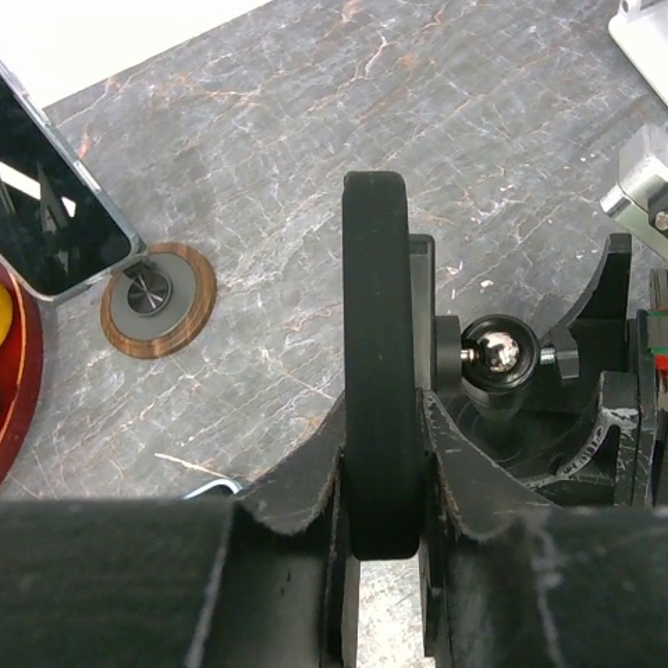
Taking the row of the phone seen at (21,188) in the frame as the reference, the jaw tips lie below it.
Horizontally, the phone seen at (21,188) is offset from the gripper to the left.
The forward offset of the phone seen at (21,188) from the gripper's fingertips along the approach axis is 183 mm.
